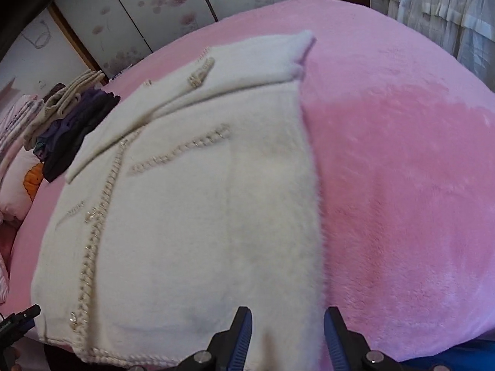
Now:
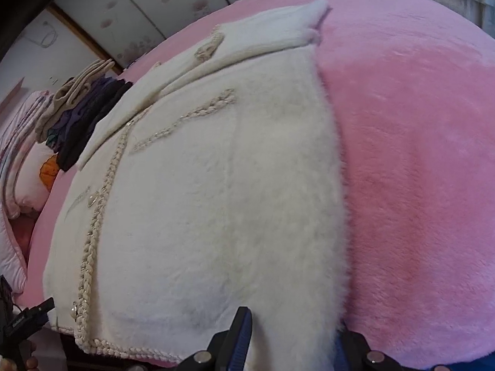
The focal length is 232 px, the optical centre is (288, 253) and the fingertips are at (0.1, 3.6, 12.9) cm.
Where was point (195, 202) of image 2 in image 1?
[197, 226]
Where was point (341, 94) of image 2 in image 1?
[321, 135]
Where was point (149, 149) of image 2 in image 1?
[149, 173]
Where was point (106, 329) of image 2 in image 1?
[106, 338]
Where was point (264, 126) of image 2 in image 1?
[257, 163]
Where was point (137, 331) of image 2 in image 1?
[139, 339]
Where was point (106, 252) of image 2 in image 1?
[106, 266]
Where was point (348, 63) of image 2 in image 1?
[328, 104]
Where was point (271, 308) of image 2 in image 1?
[265, 312]
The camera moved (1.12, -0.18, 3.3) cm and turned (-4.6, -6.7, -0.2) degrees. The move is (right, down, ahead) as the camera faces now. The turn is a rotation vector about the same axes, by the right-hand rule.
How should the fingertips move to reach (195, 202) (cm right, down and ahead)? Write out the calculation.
Same point in image 1: (197, 226)
Lens distortion: small
Without the rotation = (197, 226) rotated by (4.6, 6.7, 0.2) degrees = (226, 208)
Shift in x = 226 - 195 = 31 px
Pixels from centre = 226 - 288 = -62 px
Depth = (focal length × move right - pixels from centre × move ahead) / shift = (232 × 1.12 - (-62) × 3.3) / 31 = (259.84 - (-204.6)) / 31 = 464.44 / 31 = 15.0 cm
Right of the camera ≈ -6.5 cm
Down from the camera ≈ -3.6 cm
From the fingertips = (right, down, depth) - fingertips = (-6.5, -3.6, 15.0) - (0.1, 3.6, 12.9) = (-6.6, -7.2, 2.1) cm
Between the fingers? no
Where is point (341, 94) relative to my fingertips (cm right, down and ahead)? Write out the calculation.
Same point in image 1: (321, 135)
Lens distortion: too large to triangulate
Depth by eye ≈ 13.5 cm
Right of the camera ≈ 3.8 cm
Down from the camera ≈ -11.4 cm
From the fingertips = (right, down, depth) - fingertips = (3.8, -11.4, 13.5) - (0.1, 3.6, 12.9) = (3.7, -15.0, 0.6) cm
Between the fingers? no
